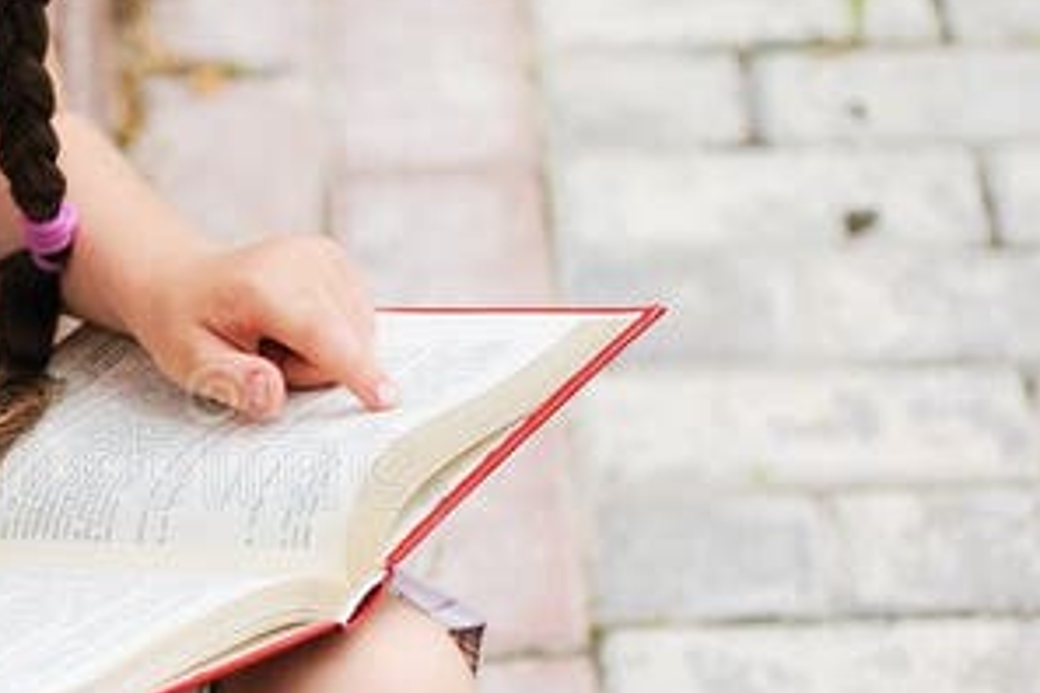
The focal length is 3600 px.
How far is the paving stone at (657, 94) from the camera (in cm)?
344.9
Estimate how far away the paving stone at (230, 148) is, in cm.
339.8
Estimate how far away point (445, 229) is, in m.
3.295
